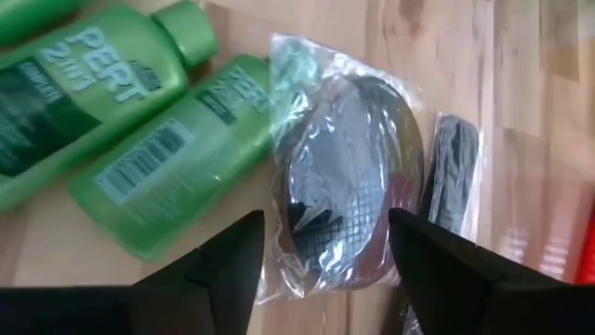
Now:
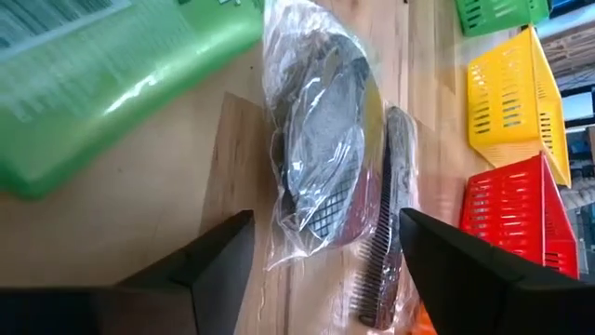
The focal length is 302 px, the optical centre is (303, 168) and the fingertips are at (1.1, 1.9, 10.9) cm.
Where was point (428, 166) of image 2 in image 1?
[527, 176]
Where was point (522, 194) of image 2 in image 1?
out of view
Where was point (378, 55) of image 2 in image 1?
[448, 73]
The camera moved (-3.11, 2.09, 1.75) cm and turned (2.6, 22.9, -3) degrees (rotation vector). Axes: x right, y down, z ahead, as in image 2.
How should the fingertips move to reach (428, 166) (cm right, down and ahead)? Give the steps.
Same point in image 1: (527, 176)
Lens distortion: small
Without the rotation = (527, 176) rotated by (-2.6, -22.9, 3) degrees = (376, 194)
Shift in x = 376 - 428 = -52 px
Pixels from centre = 376 - 303 = 73 px
Depth = (focal length * move right - pixels from centre * move ahead) / shift = (302 * (-3.11) - 73 * 1.75) / (-52) = (-939.22 - 127.75) / (-52) = -1066.97 / (-52) = 20.5 cm
Right of the camera = (x - centre x) * depth / focal length = (428 - 303) * 20.5 / 302 = 8.5 cm
Down from the camera = (y - centre y) * depth / focal length = (166 - 168) * 20.5 / 302 = -0.1 cm
Offset = (right, down, depth) - fingertips = (8.5, -0.1, 20.5) - (1.1, 1.9, 10.9) = (7.4, -2.0, 9.6) cm
Between the fingers? no
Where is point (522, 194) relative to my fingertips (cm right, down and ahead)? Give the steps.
Same point in image 1: out of view, so can't triangulate
Depth by eye ~ 22.7 cm
Right of the camera ~ 16.7 cm
Down from the camera ~ 1.9 cm
Offset = (right, down, depth) - fingertips = (16.7, 1.9, 22.7) - (1.1, 1.9, 10.9) = (15.6, 0.0, 11.8) cm
Between the fingers? no
